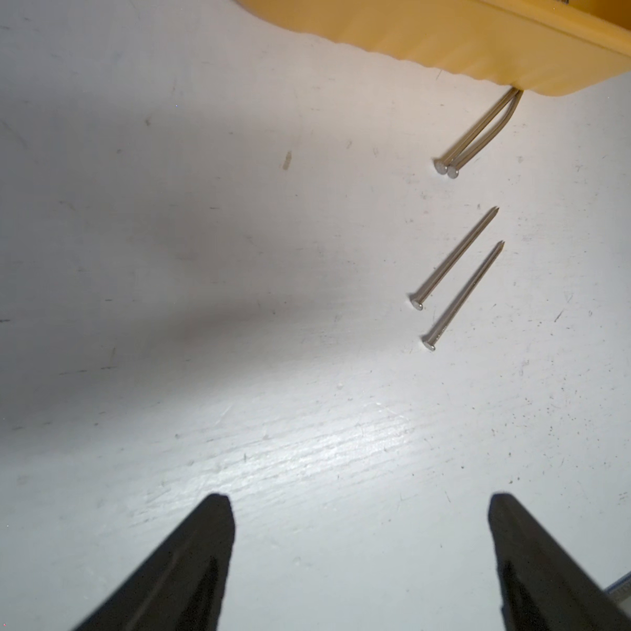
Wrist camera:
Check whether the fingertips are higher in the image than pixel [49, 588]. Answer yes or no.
yes
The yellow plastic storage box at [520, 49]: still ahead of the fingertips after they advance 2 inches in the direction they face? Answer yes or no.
yes
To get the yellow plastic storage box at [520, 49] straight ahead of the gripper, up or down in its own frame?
up
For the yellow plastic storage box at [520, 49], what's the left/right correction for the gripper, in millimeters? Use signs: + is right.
66
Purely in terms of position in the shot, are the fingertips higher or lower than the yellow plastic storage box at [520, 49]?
lower
